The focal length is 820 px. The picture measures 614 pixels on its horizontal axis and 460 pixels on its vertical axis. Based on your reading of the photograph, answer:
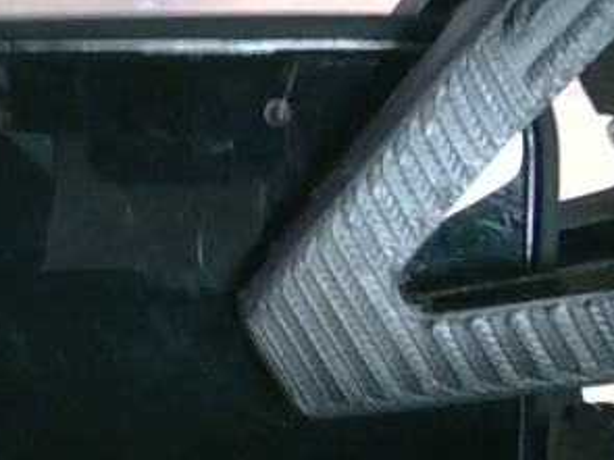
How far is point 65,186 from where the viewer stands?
80mm

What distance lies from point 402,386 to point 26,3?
15.31 inches

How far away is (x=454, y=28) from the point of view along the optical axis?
3.18 inches

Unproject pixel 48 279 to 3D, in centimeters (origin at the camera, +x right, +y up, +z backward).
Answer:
(-2.7, -0.5, -8.2)

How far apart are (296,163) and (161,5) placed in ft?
1.199

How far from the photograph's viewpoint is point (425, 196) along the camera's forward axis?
0.080 m

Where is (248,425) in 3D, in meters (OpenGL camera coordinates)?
(-0.007, -0.021, -0.091)

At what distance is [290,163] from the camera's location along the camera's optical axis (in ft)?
0.282

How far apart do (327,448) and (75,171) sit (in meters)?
0.041

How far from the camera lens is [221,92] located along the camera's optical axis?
0.082m

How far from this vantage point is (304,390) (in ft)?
0.280

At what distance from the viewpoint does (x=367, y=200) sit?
0.080m

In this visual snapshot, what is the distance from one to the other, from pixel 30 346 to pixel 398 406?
3.9cm

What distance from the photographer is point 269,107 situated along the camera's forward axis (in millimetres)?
84

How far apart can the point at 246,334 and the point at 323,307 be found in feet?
0.035

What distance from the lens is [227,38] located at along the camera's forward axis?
0.267ft

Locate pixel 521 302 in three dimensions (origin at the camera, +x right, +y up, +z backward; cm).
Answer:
(2.0, -0.7, -8.5)
